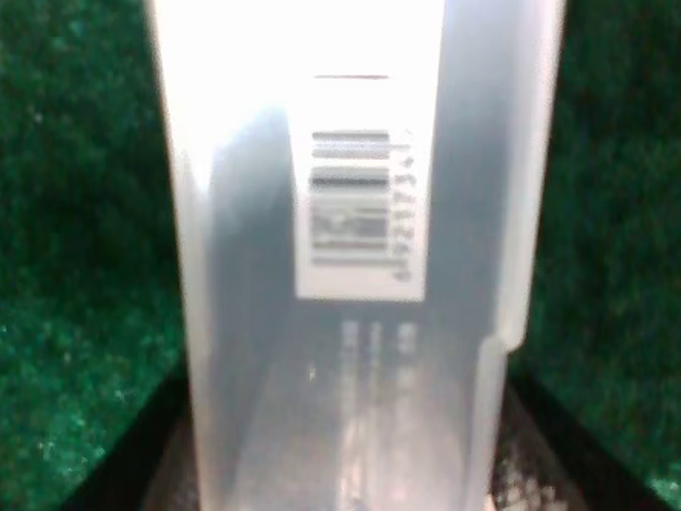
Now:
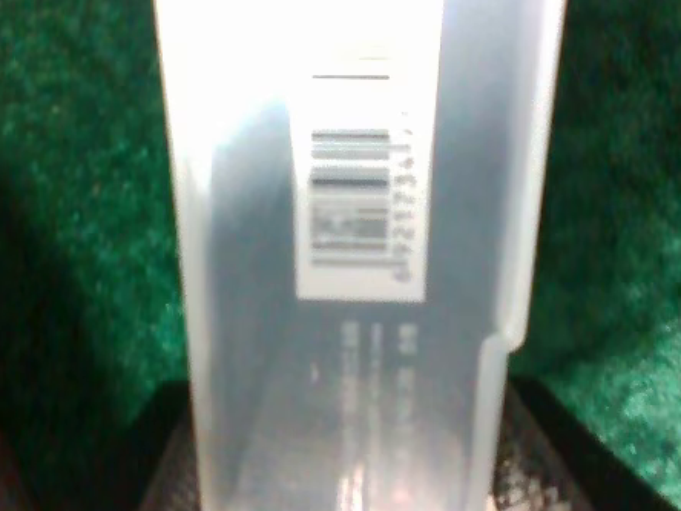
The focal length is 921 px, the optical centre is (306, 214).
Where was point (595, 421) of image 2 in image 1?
on the gripper
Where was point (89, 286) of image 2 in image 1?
out of view
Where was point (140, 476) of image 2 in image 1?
on the gripper
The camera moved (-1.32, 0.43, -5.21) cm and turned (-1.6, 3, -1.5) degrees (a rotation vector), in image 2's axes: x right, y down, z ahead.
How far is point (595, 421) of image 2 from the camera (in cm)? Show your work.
In image 1: it moves with the camera, so can't triangulate
Estimated depth ≈ 10.7 cm
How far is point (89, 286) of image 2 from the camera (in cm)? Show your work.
In image 1: out of view, so can't triangulate
Estimated depth ≈ 17.1 cm
